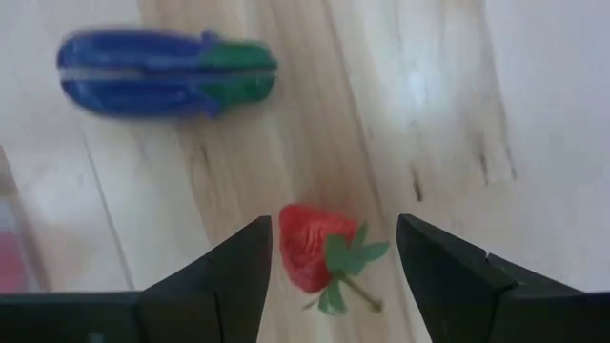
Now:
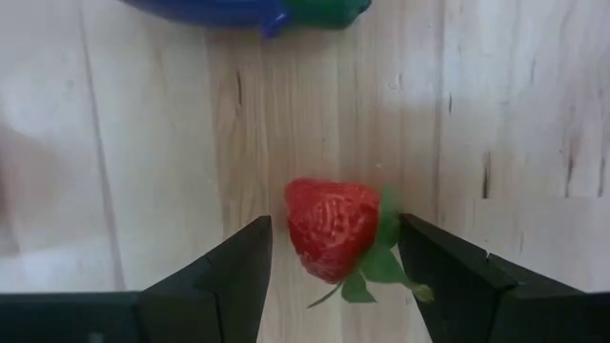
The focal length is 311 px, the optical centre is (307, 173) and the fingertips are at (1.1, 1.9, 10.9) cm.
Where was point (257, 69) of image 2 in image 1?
[216, 141]
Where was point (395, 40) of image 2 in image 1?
[313, 98]
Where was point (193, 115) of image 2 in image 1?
[175, 184]
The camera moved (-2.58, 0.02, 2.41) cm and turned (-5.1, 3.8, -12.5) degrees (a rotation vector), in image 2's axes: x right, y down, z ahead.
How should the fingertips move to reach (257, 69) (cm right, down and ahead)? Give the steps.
Match in image 1: (216, 141)
Lens distortion: small
Without the rotation = (216, 141) rotated by (5.1, -3.8, 12.5) degrees = (204, 90)
Disparity in x = 204 − 257 = -53 px
Pixels from centre = 204 − 307 = -103 px
Depth = (focal length × move right − pixels from centre × move ahead) / disparity = (311 × (-2.58) − (-103) × 2.41) / (-53) = (-802.38 − (-248.23)) / (-53) = -554.15 / (-53) = 10.5 cm
Right of the camera = (x − centre x) × depth / focal length = (257 − 307) × 10.5 / 311 = -1.7 cm
Down from the camera = (y − centre y) × depth / focal length = (69 − 173) × 10.5 / 311 = -3.5 cm
Offset = (right, down, depth) − fingertips = (-1.7, -3.5, 10.5) − (1.1, 1.9, 10.9) = (-2.8, -5.4, -0.4) cm
Between the fingers? no
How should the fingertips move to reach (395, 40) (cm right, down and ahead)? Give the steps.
Match in image 1: (313, 98)
Lens distortion: small
Without the rotation = (313, 98) rotated by (5.1, -3.8, 12.5) degrees = (312, 69)
Disparity in x = 312 − 395 = -83 px
Pixels from centre = 312 − 307 = 5 px
Depth = (focal length × move right − pixels from centre × move ahead) / disparity = (311 × (-2.58) − 5 × 2.41) / (-83) = (-802.38 − 12.05) / (-83) = -814.43 / (-83) = 9.8 cm
Right of the camera = (x − centre x) × depth / focal length = (395 − 307) × 9.8 / 311 = 2.8 cm
Down from the camera = (y − centre y) × depth / focal length = (40 − 173) × 9.8 / 311 = -4.2 cm
Offset = (right, down, depth) − fingertips = (2.8, -4.2, 9.8) − (1.1, 1.9, 10.9) = (1.7, -6.1, -1.1) cm
Between the fingers? no
